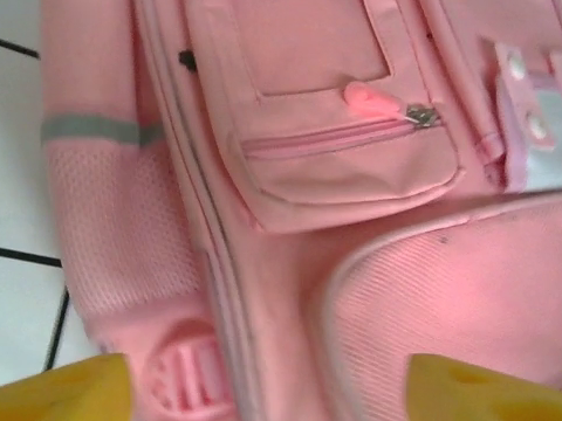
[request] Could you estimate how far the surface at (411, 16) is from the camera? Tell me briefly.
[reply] About 23.8cm.
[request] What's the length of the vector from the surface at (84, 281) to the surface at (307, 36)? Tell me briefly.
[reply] Around 14.3cm, point to point.
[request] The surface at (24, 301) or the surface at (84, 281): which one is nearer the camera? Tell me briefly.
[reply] The surface at (84, 281) is nearer the lens.
